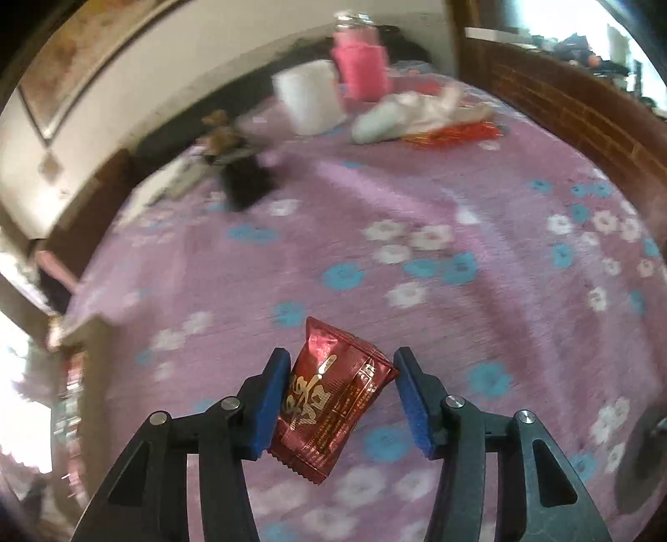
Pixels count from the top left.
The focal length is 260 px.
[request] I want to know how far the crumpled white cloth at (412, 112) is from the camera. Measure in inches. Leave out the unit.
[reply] 8.5
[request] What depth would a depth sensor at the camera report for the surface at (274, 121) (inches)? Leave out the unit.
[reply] 12.7
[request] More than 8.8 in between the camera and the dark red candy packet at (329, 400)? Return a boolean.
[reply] false
